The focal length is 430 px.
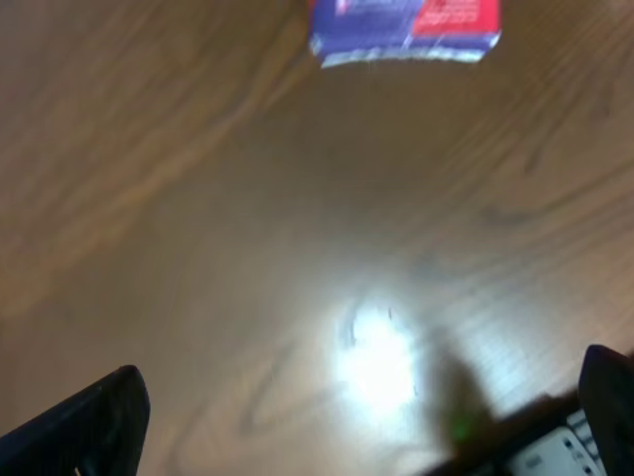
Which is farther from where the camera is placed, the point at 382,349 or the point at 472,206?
the point at 382,349

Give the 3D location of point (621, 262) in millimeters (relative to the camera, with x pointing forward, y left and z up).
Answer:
(360, -273, -22)

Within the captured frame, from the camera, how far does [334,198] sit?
1.241 ft

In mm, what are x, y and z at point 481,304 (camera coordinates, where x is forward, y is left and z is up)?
(382, -151, -61)

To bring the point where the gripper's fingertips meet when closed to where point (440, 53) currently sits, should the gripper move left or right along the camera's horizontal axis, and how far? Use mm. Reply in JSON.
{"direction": "right", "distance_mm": 86}

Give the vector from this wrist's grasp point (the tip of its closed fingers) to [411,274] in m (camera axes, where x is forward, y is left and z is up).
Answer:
(0.289, -0.079, 0.002)

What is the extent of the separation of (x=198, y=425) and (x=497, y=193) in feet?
1.20

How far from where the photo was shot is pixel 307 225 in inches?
15.19

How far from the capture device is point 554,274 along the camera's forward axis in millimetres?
369

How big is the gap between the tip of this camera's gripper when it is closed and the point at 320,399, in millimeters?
347

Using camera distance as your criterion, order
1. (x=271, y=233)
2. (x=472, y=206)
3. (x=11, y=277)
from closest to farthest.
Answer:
(x=472, y=206) → (x=271, y=233) → (x=11, y=277)

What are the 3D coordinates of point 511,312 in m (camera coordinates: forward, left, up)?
(0.381, -0.180, -0.069)

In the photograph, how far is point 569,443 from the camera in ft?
1.23

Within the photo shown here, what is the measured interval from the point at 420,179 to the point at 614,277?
0.20 metres

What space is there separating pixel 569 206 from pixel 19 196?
0.49 m

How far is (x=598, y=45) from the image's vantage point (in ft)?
1.08

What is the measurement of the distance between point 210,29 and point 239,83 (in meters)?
0.05

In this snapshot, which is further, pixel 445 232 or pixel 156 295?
pixel 156 295

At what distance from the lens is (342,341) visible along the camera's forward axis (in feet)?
1.33

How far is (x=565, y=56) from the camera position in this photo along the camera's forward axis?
33.3cm

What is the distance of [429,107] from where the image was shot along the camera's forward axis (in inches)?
13.93

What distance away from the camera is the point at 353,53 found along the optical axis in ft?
1.05

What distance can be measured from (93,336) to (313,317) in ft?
0.71

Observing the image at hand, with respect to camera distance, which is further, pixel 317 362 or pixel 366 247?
pixel 317 362

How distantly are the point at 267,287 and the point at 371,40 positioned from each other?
22.8 centimetres

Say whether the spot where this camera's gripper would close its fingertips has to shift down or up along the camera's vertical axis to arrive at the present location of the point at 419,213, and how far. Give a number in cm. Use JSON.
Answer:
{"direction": "up", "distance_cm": 5.6}

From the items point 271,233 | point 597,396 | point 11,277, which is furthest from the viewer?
point 11,277
